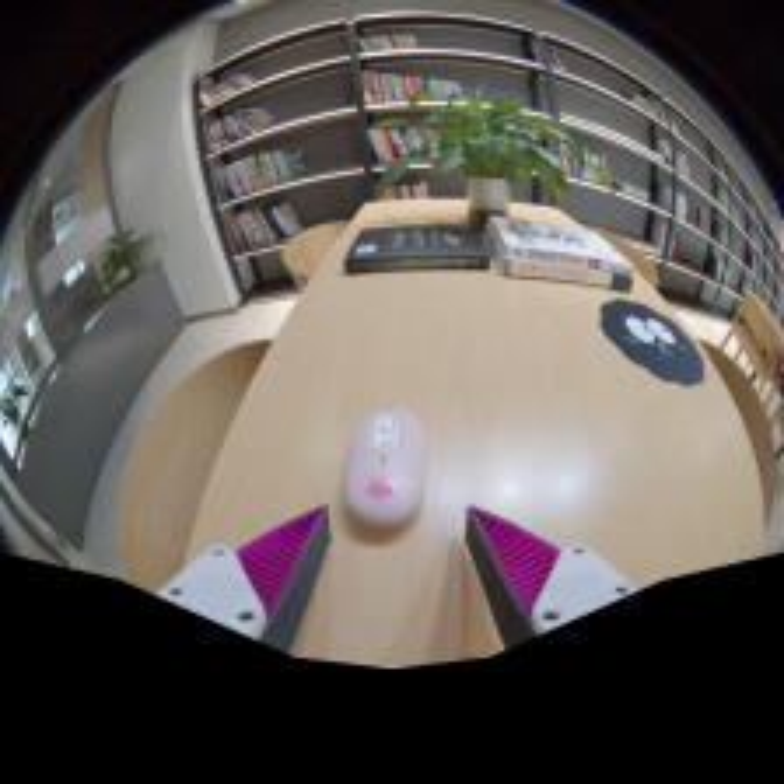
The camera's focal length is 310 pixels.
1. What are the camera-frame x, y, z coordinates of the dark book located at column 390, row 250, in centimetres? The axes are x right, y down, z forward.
(-0.4, -24.4, 49.3)
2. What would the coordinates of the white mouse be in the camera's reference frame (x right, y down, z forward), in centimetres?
(-0.4, 5.7, 20.4)
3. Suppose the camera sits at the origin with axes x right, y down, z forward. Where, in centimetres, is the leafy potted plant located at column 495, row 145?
(18.8, -45.1, 39.7)
